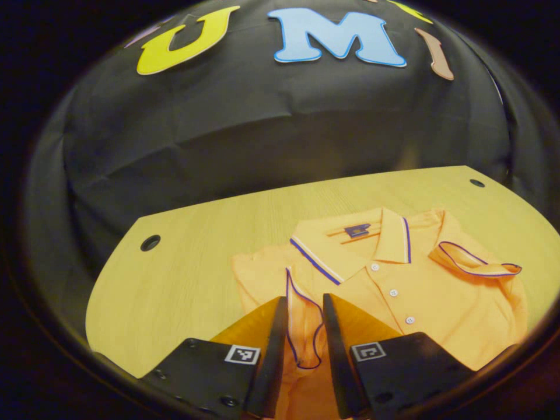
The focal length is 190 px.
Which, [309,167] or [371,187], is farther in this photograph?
[309,167]

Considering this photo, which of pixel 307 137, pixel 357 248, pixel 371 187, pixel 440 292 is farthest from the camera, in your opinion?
pixel 307 137

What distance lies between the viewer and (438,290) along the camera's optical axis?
0.140 meters

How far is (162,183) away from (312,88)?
53.1 centimetres

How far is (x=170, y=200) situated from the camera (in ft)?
1.762

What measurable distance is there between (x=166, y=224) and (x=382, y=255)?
472mm

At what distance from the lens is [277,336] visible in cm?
8.1

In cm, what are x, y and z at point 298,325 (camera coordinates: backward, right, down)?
(-15.3, 1.4, 13.1)

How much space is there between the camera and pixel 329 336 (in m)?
0.076

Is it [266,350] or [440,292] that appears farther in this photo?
[440,292]

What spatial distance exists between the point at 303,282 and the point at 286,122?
413 mm

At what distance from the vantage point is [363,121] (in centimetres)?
41.6

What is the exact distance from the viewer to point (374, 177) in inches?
17.31

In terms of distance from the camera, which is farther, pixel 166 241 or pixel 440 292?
pixel 166 241

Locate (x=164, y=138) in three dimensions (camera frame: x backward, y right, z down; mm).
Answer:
(-434, -347, -235)

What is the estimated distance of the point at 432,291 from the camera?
0.468 feet

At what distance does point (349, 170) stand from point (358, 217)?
0.843 ft

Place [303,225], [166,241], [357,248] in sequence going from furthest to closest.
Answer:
[166,241], [303,225], [357,248]

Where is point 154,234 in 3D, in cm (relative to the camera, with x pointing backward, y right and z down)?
(-38.4, -31.4, 6.6)

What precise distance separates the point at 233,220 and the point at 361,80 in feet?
1.718

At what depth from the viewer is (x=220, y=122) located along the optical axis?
423mm

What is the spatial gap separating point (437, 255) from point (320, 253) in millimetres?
164

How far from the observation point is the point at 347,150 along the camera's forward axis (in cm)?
46.3
